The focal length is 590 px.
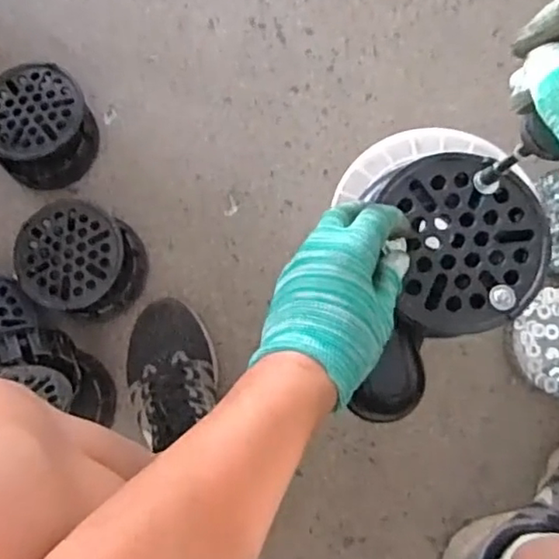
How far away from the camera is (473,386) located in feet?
2.451

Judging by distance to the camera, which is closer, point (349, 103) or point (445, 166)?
point (445, 166)

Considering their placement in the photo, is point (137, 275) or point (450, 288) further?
point (137, 275)

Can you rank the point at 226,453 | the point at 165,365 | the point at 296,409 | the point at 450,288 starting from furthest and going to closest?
the point at 165,365
the point at 450,288
the point at 296,409
the point at 226,453

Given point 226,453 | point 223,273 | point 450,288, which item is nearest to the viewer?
point 226,453

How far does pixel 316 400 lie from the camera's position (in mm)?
355

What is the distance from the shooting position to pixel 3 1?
0.790m

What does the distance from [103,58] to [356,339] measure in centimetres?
61.0

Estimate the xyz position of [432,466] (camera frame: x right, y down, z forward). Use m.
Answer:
(0.182, 0.221, 0.746)

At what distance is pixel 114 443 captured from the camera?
387mm

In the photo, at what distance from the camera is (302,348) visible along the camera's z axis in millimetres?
369

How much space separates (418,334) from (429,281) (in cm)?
7.8

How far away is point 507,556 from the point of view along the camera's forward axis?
651 mm

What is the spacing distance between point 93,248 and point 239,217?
187 millimetres

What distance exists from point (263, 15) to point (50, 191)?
373 mm

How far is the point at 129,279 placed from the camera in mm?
725

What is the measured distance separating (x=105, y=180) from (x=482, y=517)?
2.041 feet

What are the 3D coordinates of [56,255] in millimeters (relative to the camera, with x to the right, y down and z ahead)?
(-275, -31, 716)

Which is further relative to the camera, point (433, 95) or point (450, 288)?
point (433, 95)

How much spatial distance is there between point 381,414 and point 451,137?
0.258m

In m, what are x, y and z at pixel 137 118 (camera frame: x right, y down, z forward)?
(-0.193, -0.219, 0.778)

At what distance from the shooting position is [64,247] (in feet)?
2.356

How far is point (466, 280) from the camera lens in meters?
0.456
